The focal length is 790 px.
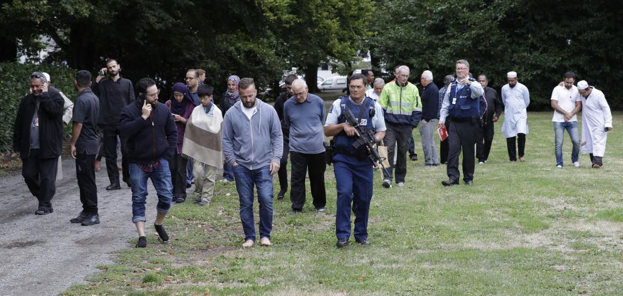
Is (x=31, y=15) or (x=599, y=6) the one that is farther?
(x=599, y=6)

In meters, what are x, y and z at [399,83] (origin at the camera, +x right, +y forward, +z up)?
(1.42, 12.66, 1.05)

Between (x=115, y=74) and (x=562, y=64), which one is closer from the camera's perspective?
(x=115, y=74)

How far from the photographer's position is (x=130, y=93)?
12.2 meters

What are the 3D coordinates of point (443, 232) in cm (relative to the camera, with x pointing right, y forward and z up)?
(146, 872, -94)

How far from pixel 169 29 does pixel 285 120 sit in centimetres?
1407

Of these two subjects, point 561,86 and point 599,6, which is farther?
point 599,6

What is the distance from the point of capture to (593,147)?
14.5m

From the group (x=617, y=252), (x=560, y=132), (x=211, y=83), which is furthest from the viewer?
(x=211, y=83)

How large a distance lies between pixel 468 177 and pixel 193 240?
5.42 metres

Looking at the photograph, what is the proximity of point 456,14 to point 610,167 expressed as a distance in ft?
68.0

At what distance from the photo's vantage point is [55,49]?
32312mm

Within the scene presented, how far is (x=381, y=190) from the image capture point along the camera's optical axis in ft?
40.1

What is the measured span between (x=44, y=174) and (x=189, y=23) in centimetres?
1388

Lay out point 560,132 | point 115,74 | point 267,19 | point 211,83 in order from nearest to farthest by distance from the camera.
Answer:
point 115,74 < point 560,132 < point 267,19 < point 211,83

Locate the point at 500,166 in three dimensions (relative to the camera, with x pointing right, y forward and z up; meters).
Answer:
(3.66, 15.23, -0.36)

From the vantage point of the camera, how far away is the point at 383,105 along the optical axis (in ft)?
41.6

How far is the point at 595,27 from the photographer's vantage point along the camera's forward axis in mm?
31891

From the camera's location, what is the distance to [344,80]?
186 feet

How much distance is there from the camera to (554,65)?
31750 mm

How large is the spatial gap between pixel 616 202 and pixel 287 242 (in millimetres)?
4865

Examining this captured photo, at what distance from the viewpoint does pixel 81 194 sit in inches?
372

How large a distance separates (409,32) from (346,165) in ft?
93.6
